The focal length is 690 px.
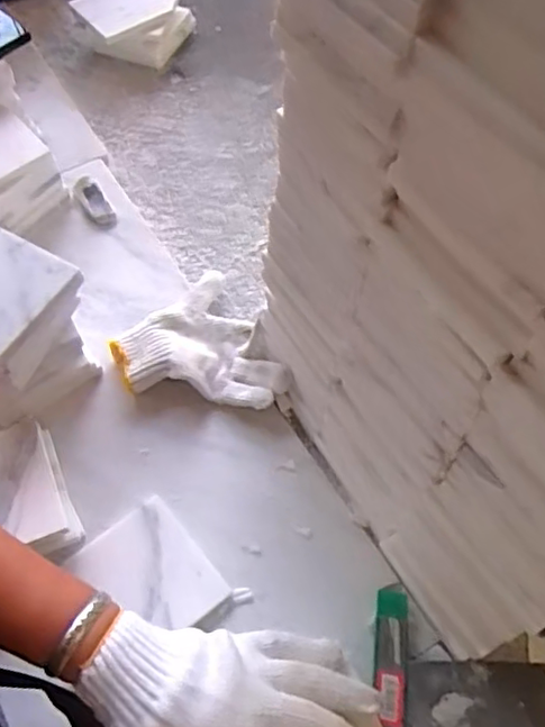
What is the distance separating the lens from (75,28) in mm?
872

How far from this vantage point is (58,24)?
35.79 inches

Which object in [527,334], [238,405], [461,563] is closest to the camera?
[527,334]

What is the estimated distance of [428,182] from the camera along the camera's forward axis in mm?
330

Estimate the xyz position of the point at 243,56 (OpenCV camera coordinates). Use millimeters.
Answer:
(-40, -410, 910)

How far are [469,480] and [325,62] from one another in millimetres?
251

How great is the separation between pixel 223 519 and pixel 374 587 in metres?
0.131

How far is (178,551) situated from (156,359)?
17.1cm

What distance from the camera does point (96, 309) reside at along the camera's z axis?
67.9cm

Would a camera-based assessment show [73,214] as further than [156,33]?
No

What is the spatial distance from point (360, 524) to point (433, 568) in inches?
3.18

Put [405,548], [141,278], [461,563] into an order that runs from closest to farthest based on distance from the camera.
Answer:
[461,563] → [405,548] → [141,278]

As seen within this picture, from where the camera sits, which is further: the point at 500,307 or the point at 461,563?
the point at 461,563

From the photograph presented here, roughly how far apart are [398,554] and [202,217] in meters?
0.419

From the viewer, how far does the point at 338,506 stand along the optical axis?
1.928 feet

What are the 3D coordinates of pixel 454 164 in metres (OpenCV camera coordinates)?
(0.077, -0.085, 0.302)

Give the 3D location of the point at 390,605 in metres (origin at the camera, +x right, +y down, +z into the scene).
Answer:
(0.088, 0.183, 0.537)

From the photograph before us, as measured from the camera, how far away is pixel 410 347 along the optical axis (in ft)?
1.355

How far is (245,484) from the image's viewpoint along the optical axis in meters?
0.594

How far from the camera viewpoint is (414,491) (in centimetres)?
49.8

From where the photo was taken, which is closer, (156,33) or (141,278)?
(141,278)

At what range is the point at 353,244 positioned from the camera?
407mm

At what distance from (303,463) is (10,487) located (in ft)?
0.807
